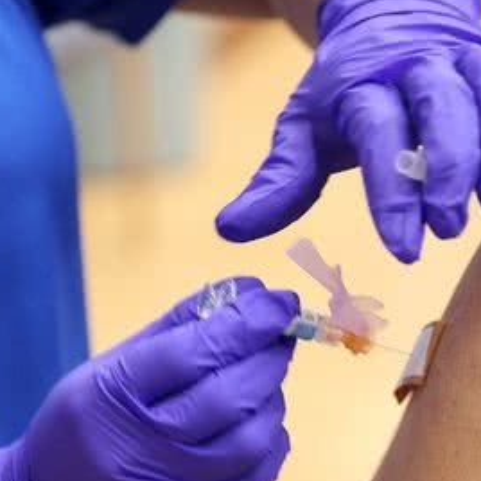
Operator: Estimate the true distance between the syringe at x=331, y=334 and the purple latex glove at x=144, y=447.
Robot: 9.2 cm
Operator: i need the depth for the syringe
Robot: 103.4 cm
